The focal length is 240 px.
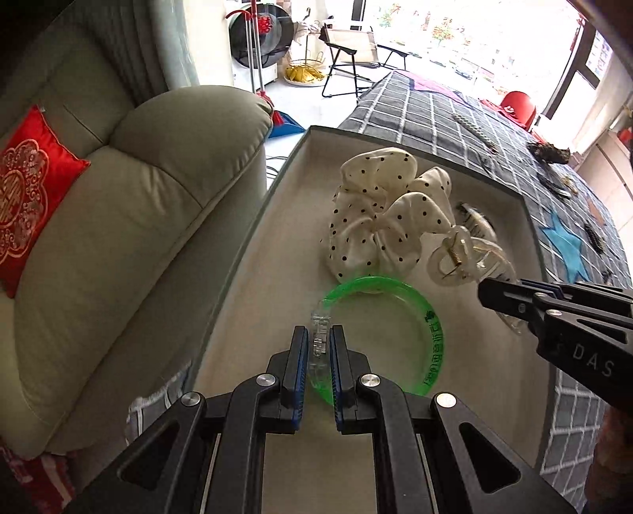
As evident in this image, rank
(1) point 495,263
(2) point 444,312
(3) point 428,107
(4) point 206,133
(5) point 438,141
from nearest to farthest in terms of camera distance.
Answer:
(1) point 495,263
(2) point 444,312
(5) point 438,141
(3) point 428,107
(4) point 206,133

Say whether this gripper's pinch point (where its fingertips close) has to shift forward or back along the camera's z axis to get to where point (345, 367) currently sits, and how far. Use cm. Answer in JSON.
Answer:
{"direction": "back", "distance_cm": 4.4}

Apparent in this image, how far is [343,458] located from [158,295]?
0.40 meters

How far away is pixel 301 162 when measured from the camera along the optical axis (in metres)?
0.17

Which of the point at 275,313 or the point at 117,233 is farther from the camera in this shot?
the point at 117,233

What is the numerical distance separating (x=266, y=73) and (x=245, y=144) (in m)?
1.56

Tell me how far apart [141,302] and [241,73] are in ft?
4.49

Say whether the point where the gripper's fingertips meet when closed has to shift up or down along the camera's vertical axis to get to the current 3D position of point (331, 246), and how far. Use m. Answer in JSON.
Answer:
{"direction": "up", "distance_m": 0.049}

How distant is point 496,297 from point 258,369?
0.14m

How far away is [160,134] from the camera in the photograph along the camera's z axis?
0.32m

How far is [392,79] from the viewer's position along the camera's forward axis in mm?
347

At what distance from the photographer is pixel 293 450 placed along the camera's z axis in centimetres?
10.1

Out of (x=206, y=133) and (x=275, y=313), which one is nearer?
(x=275, y=313)

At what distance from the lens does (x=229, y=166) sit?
0.35 meters

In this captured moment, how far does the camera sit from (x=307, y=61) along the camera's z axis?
4.584ft

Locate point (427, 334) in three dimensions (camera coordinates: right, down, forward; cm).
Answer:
(6.3, 3.7, 13.0)

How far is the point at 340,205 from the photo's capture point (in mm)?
145

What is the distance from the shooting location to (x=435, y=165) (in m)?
0.17

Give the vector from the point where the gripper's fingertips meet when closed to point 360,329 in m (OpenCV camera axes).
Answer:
(0.023, -0.002, 0.001)

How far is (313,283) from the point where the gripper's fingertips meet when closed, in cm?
3.0

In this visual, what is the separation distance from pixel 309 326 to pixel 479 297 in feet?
0.34

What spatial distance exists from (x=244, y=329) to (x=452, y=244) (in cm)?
12.6

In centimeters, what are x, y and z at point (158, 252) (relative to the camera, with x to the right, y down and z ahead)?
(-24.6, -2.8, 31.7)

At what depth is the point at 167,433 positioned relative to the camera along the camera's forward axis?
0.05 metres

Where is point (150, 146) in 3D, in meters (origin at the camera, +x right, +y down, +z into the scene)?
(-0.306, -0.227, 0.323)

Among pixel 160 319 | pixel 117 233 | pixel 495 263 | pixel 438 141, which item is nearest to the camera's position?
pixel 495 263

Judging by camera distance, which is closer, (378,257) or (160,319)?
(378,257)
